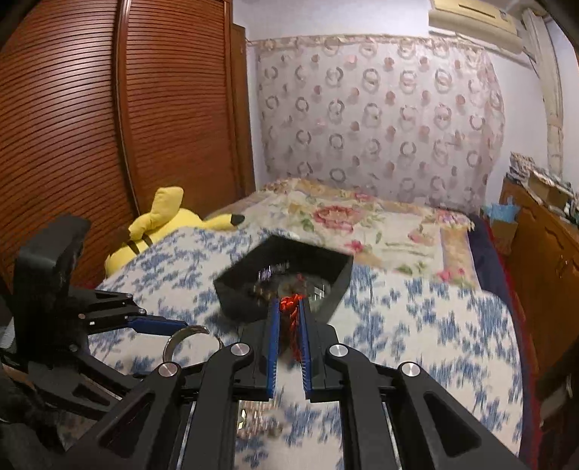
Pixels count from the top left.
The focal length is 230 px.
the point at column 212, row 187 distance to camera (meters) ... 1.28
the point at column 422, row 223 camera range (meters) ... 1.09
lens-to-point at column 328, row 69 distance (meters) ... 1.69
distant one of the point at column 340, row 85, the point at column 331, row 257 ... point at column 340, row 85
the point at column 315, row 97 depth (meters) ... 1.86
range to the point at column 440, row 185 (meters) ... 1.71
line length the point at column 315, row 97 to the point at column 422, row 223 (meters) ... 1.50
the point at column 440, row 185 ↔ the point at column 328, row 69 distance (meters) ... 1.42
